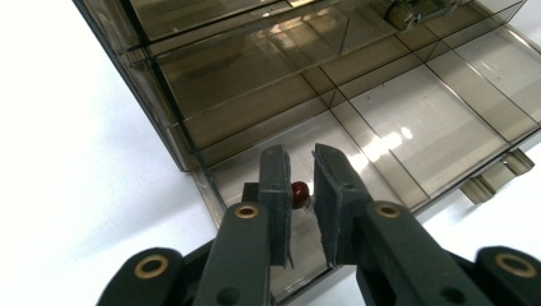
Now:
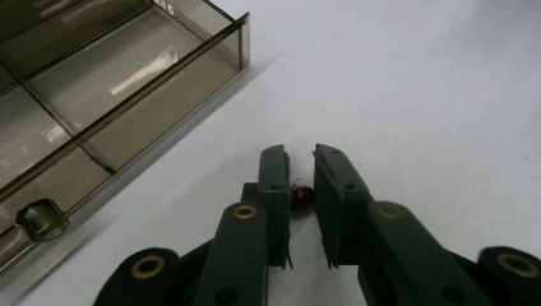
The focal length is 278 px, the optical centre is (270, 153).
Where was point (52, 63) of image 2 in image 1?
[434, 55]
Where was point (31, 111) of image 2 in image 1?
[427, 86]
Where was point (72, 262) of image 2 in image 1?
[492, 198]
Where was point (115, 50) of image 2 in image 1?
[474, 55]
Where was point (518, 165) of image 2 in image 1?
out of view
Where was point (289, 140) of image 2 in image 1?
out of view
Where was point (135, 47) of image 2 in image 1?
[489, 56]
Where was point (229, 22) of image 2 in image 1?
out of view
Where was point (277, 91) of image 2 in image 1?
out of view
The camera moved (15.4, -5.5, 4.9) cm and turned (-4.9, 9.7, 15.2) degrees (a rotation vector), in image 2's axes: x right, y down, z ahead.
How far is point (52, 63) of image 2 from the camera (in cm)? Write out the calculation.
Match in image 1: (434, 55)
Lens distortion: small
With the camera's turn undone = (434, 55) rotated by (4.9, -9.7, -15.2) degrees = (349, 3)
Disparity in x = 349 − 52 = 297 px
Pixels from centre = 349 − 270 = 79 px
Depth = (focal length × move right − pixels from centre × move ahead) ÷ disparity = (278 × 15.4 − 79 × 4.9) ÷ 297 = (4281.2 − 387.1) ÷ 297 = 3894.1 ÷ 297 = 13.1 cm
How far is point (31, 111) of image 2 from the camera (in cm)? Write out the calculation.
Match in image 1: (427, 86)
Lens distortion: small
With the camera's turn undone = (427, 86) rotated by (4.9, -9.7, -15.2) degrees = (349, 35)
Disparity in x = 349 − 31 = 318 px
Pixels from centre = 349 − 270 = 79 px
Depth = (focal length × move right − pixels from centre × move ahead) ÷ disparity = (278 × 15.4 − 79 × 4.9) ÷ 318 = (4281.2 − 387.1) ÷ 318 = 3894.1 ÷ 318 = 12.2 cm
